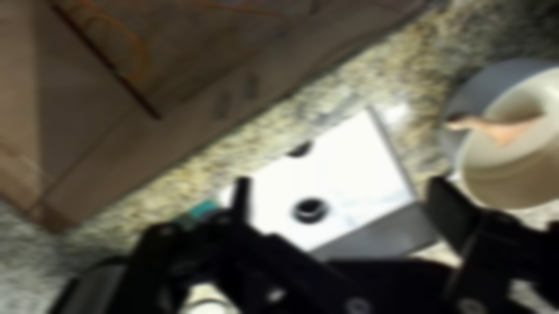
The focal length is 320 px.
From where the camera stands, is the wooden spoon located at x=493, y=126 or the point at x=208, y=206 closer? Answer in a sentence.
Looking at the wooden spoon located at x=493, y=126 and the point at x=208, y=206, the camera sits closer to the wooden spoon located at x=493, y=126.
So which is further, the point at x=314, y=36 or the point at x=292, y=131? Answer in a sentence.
Depth comparison of the point at x=314, y=36 and the point at x=292, y=131: the farther is the point at x=314, y=36.
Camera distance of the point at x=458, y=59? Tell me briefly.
The depth of the point at x=458, y=59 is 0.519 m.
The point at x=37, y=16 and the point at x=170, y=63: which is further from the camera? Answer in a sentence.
Of the two, the point at x=37, y=16 and the point at x=170, y=63, the farther is the point at x=170, y=63.
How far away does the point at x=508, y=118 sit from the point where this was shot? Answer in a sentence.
The estimated depth of the point at x=508, y=118 from the camera is 0.553 m.
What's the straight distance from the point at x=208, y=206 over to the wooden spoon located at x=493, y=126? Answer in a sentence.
The actual distance between the point at x=208, y=206 and the wooden spoon located at x=493, y=126 is close to 0.631 m.
